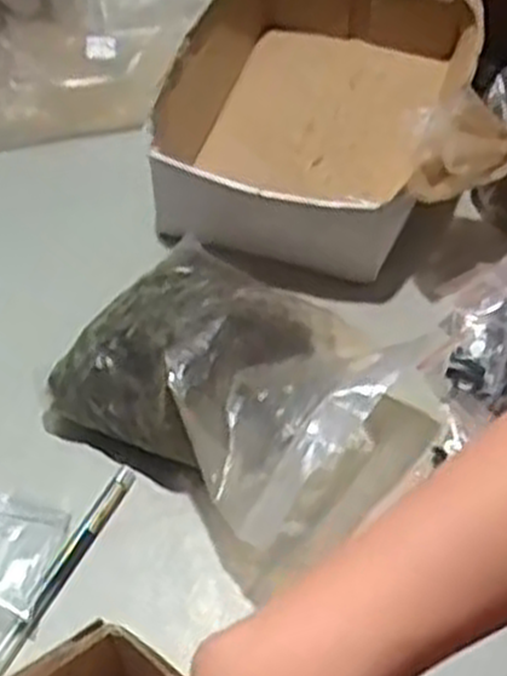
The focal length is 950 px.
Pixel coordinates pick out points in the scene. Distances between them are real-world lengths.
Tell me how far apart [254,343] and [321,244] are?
0.115 meters

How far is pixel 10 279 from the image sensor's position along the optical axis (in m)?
0.656

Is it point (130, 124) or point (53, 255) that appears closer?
point (53, 255)

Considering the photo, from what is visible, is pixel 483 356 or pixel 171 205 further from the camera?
pixel 171 205

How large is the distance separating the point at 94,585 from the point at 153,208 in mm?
282

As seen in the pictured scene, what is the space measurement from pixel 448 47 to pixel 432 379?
1.022ft

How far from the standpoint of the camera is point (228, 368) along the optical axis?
54.2cm

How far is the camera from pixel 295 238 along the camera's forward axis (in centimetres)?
62.4

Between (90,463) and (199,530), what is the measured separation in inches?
3.15

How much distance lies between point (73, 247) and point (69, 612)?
0.901 ft

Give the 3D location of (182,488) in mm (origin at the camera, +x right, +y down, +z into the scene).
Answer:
(-42, 88, 547)

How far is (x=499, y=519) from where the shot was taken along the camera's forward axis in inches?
12.90

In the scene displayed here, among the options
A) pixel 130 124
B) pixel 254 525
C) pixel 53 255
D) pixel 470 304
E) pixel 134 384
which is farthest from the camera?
pixel 130 124

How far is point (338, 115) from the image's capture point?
74.4 cm

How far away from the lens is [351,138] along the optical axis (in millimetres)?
720

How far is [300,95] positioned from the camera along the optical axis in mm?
752

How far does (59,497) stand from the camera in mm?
545

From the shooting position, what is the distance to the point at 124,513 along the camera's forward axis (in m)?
0.537

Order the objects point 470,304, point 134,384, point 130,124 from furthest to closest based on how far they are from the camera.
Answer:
point 130,124
point 470,304
point 134,384

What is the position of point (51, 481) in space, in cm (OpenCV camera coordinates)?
(-12.0, 8.5, 55.2)

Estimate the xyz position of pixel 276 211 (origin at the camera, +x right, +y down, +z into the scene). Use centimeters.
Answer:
(1.4, -7.7, 60.6)

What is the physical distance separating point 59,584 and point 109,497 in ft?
0.201
